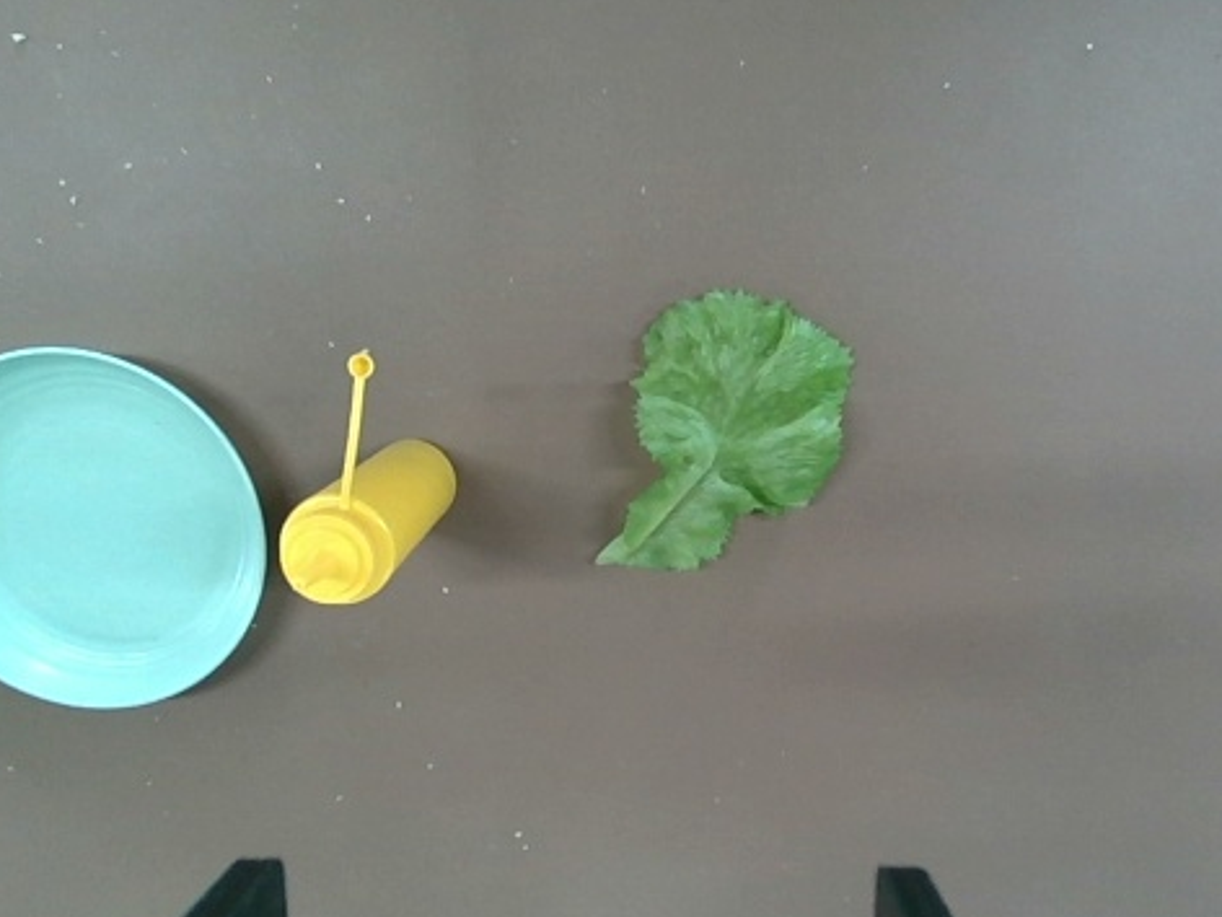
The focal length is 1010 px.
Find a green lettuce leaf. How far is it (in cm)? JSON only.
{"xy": [744, 384], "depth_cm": 52.7}
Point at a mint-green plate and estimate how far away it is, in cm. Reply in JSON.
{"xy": [76, 521], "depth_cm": 54.7}
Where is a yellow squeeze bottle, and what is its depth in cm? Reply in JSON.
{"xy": [358, 527], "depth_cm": 40.3}
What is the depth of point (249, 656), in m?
0.572
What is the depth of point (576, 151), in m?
0.508
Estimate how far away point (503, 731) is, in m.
0.585
